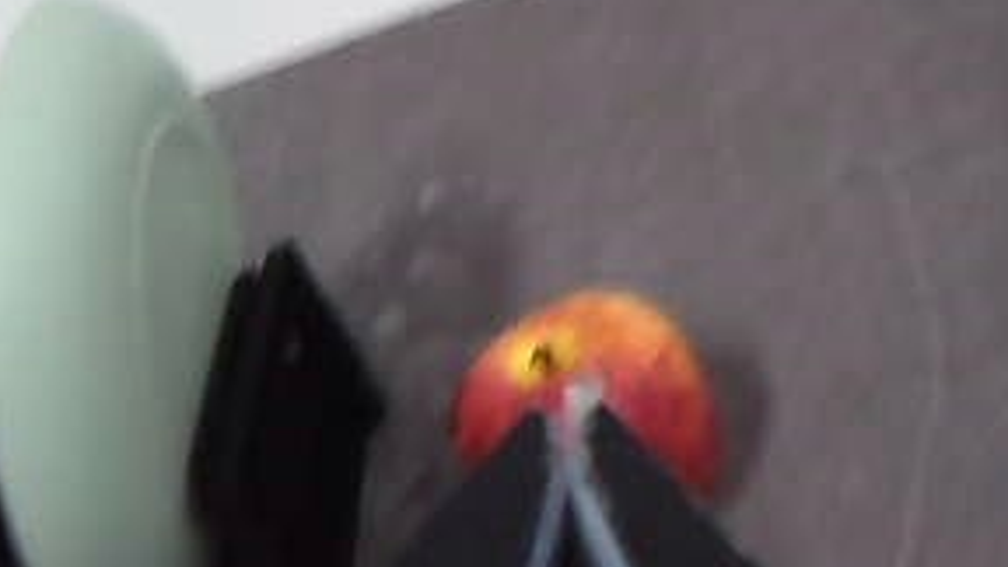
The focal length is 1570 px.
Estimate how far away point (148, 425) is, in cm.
42.3
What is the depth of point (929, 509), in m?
0.438
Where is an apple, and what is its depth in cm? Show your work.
Pixel: (603, 341)
Opposite edges: (470, 367), (713, 400)
Size in the image = sqrt((713 - 470)^2 + (400 - 367)^2) = 245 px
Physical size: about 7.2 cm
Depth = focal length * physical size / size in the image = 1570 * 7.2 / 245 = 46.1 cm
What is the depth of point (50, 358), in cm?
38.5
